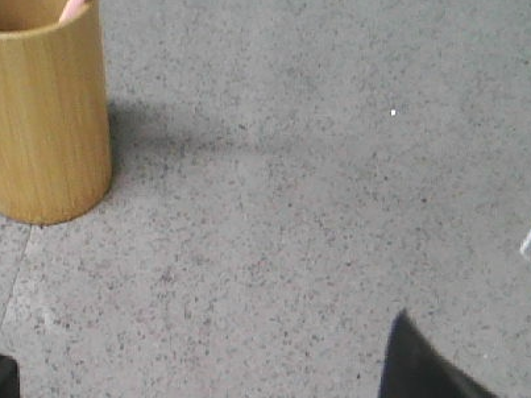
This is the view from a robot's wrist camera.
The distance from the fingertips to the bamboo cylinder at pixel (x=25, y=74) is 226 mm.
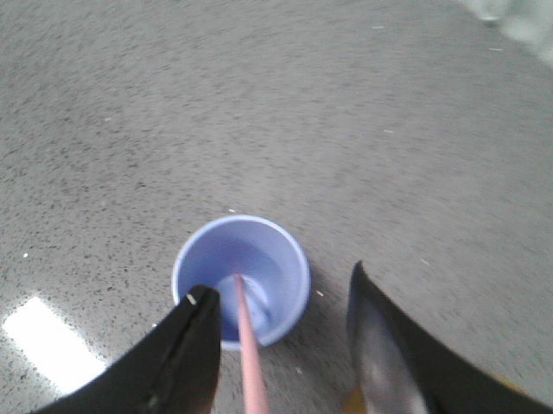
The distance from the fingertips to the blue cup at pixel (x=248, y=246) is 178 mm.
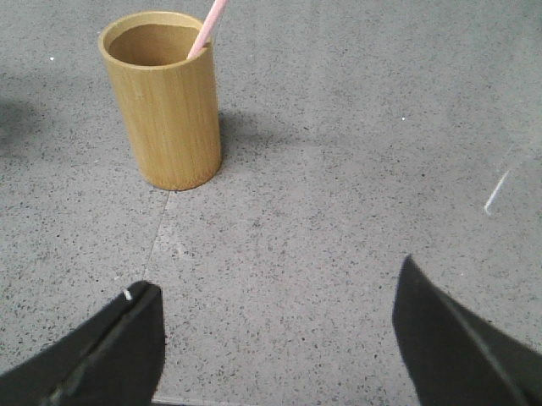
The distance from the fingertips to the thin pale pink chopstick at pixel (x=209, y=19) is 232 mm.
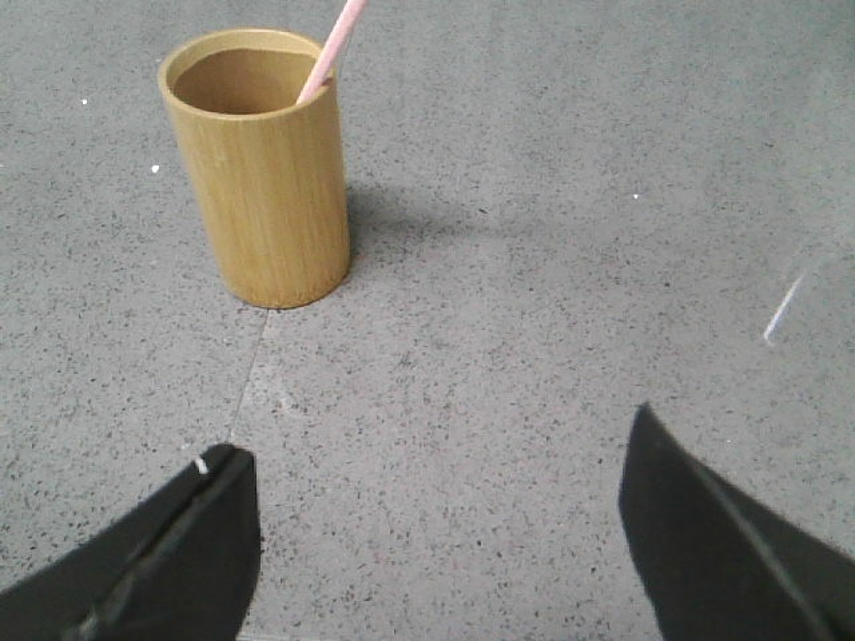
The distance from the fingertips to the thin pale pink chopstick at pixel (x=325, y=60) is 235 mm.
